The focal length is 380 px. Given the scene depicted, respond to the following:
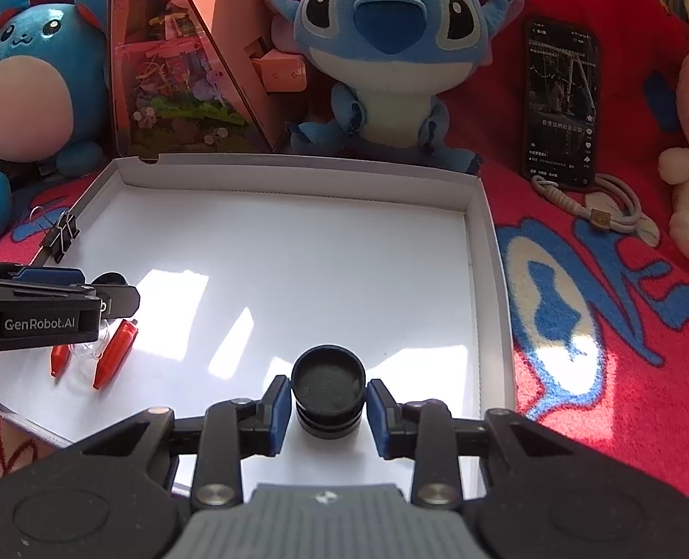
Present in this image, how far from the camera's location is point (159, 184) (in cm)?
29.0

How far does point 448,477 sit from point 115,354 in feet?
0.646

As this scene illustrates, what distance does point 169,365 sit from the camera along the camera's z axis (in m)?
0.195

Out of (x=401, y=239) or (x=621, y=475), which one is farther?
(x=401, y=239)

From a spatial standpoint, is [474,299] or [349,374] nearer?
[349,374]

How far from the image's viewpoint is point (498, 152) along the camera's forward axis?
33.3 cm

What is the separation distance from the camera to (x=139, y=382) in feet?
0.614

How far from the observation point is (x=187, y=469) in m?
0.149

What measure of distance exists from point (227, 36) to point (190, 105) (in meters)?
0.074

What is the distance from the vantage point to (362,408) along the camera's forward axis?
0.171 meters

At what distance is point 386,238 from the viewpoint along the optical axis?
25.7 centimetres

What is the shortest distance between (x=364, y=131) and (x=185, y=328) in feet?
0.647

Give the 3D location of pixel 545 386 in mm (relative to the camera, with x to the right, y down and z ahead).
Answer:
(115, 60, 191)

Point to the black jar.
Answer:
(329, 400)

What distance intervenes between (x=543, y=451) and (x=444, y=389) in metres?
0.124

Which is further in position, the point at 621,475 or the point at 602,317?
the point at 602,317

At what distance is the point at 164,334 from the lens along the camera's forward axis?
20.7cm

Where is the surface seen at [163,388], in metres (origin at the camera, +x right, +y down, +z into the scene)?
(-0.099, 0.059, 0.186)
